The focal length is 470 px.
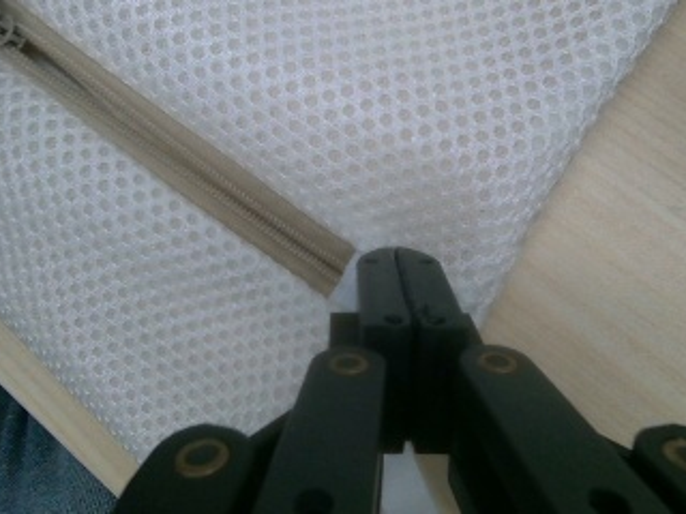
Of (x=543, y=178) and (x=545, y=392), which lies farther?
(x=543, y=178)

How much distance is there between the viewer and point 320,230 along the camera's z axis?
110mm

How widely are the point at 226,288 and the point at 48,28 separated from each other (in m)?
0.083

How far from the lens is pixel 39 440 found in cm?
17.6

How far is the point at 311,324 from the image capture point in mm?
100

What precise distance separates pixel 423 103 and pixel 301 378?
66 mm

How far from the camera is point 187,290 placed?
0.371ft

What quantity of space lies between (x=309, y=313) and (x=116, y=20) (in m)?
0.086

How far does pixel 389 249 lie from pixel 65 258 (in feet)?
0.266

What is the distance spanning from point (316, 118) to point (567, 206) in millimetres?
59

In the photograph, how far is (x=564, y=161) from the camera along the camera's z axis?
0.099 m

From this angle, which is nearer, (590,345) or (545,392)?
(545,392)

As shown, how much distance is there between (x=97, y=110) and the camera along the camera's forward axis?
119 mm

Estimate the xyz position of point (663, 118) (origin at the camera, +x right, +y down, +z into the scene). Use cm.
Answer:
(6.8, -2.9, 9.7)

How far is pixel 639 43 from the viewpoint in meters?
0.096

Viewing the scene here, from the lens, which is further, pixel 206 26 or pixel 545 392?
pixel 206 26

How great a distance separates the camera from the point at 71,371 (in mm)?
117

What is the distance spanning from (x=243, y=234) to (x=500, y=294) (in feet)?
0.200

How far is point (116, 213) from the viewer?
111mm

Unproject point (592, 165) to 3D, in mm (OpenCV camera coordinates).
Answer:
(54, -20, 99)

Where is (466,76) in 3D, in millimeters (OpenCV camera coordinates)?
(27, -40, 103)
